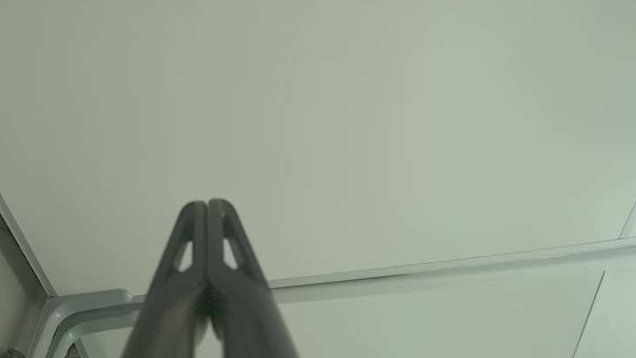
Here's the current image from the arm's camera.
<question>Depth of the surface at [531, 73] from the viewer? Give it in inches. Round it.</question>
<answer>Around 30 in.</answer>
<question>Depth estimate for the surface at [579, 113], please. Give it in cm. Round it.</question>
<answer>It's about 81 cm away.</answer>
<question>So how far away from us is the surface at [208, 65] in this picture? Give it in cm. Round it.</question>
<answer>The depth is 64 cm.</answer>
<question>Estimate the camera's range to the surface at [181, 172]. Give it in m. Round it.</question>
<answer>Somewhere near 0.73 m.</answer>
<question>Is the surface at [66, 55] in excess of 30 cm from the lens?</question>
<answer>yes</answer>
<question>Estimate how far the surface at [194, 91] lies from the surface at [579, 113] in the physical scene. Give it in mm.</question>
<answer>roughly 629 mm</answer>
